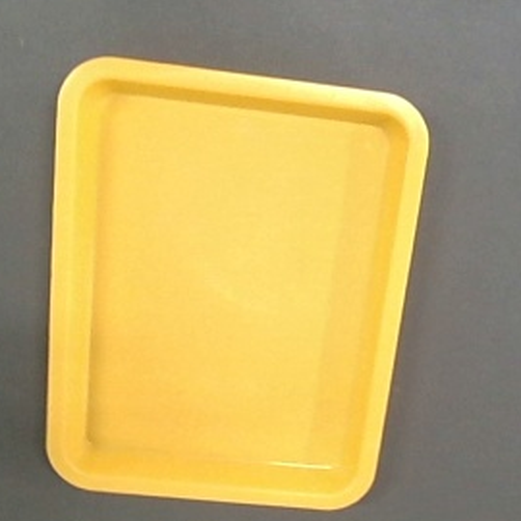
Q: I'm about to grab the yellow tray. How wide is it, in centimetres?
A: ~26.7 cm
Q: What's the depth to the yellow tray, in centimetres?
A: ~58.9 cm
